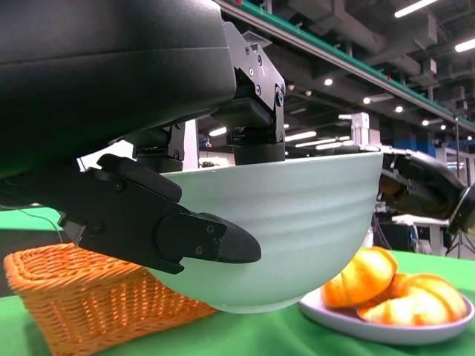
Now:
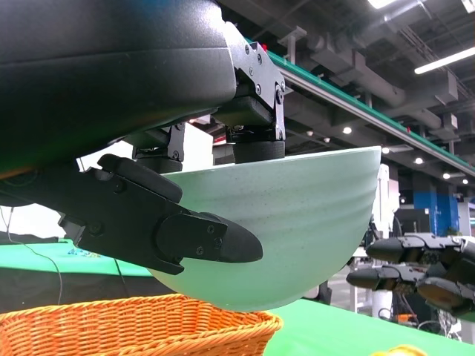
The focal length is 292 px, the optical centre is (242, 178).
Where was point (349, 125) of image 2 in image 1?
[330, 77]
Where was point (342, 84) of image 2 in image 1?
[322, 32]
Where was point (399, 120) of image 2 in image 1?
[380, 68]
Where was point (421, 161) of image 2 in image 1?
[401, 109]
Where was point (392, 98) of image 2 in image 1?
[372, 45]
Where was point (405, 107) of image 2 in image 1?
[385, 54]
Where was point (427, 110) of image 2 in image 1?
[406, 56]
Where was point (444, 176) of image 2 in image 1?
[423, 123]
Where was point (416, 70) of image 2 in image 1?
[396, 14]
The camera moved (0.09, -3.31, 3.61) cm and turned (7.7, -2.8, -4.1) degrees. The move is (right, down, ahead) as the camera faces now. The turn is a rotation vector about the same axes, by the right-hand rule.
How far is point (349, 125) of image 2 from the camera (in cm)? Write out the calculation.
Same point in image 1: (330, 77)
Lens distortion: small
Without the rotation = (330, 77) rotated by (-7.7, 2.8, 4.1) degrees = (348, 125)
Disparity in x = 348 - 349 = -1 px, too small to triangulate
Estimated depth ~ 522.5 cm
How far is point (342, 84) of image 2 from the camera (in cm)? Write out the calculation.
Same point in image 1: (322, 32)
Lens distortion: small
Without the rotation = (322, 32) rotated by (-7.7, 2.8, 4.1) degrees = (341, 83)
Disparity in x = 341 - 342 = -1 px, too small to triangulate
Estimated depth ~ 440.7 cm
